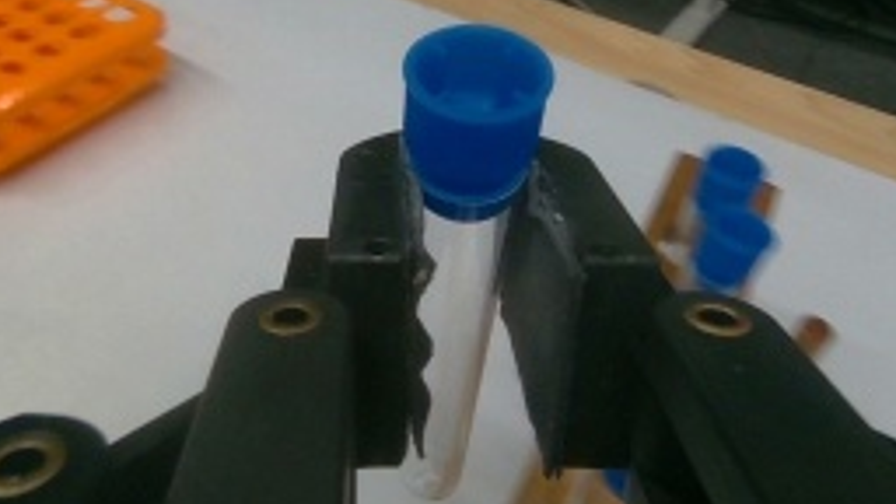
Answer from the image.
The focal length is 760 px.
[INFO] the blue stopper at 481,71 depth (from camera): 86 mm
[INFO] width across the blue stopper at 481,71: 15 mm
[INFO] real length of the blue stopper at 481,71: 22 mm
